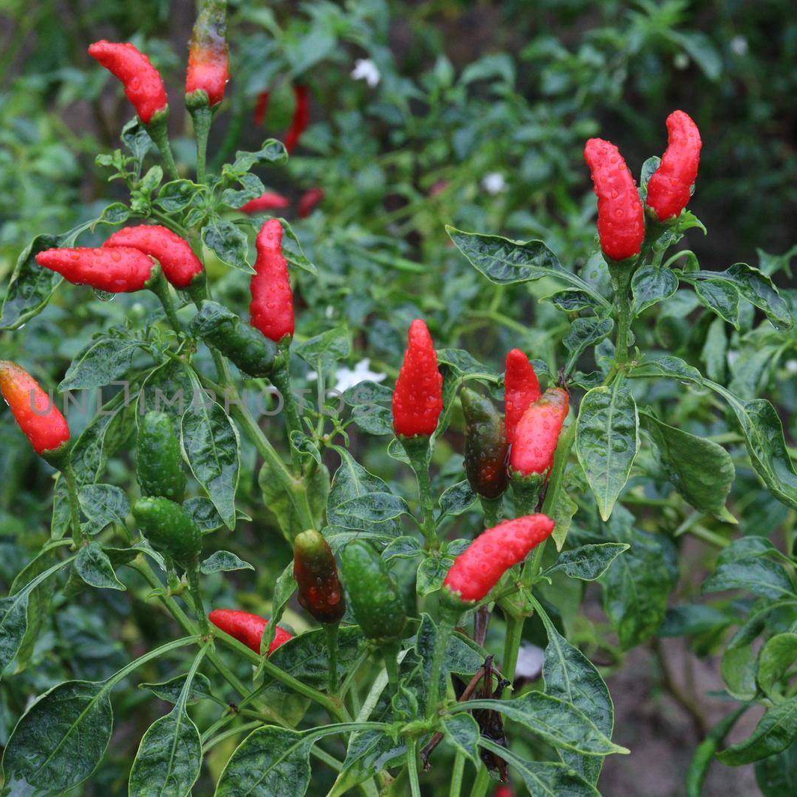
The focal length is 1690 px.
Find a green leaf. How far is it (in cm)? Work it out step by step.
Pixel: (552, 722)
Edge pixels: (459, 703), (629, 751)
Span in pixels = √((629 - 459)² + (751 - 703)²) = 177 px
True span ≈ 4.6 cm
Depth = focal length × true span / span in pixels = 1690 × 4.6 / 177 = 43.9 cm
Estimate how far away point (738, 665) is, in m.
0.573
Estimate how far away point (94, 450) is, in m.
0.515
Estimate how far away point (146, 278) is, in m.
0.472
